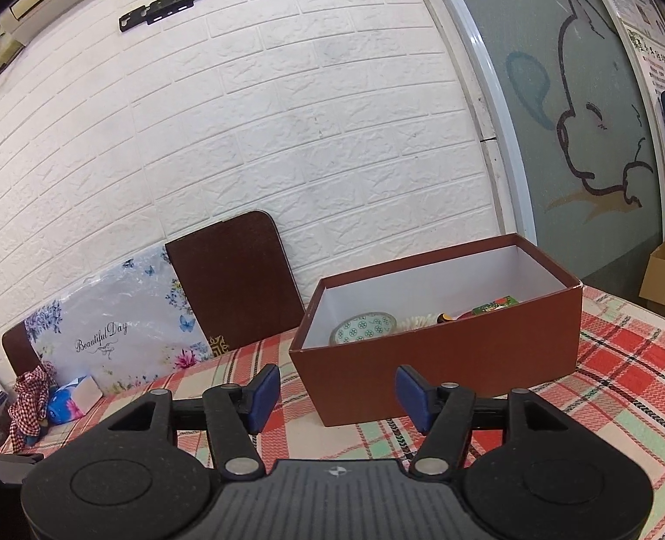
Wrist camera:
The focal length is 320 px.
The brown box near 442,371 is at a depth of 0.27 meters.
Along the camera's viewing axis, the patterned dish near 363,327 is 0.45 meters out.
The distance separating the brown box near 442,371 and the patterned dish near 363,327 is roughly 0.18 meters.
